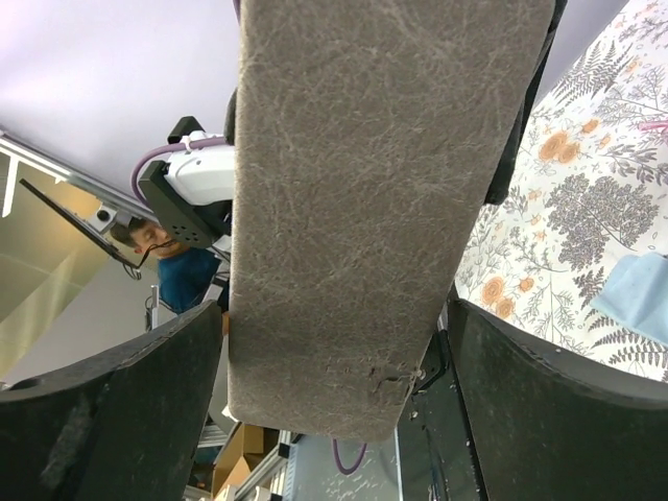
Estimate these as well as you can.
Compared with the fingertips, the floral-printed table covering at (x=586, y=206) sits off to the side by 285 mm right.
The TCP must translate sideways to align with the light-blue cloth at (x=631, y=297), by 264 mm right.
Measured along the approach axis, the fingertips are short of the floral-printed table covering at (x=586, y=206) by 257 mm.
The depth of the light-blue cloth at (x=631, y=297) is 361 mm.
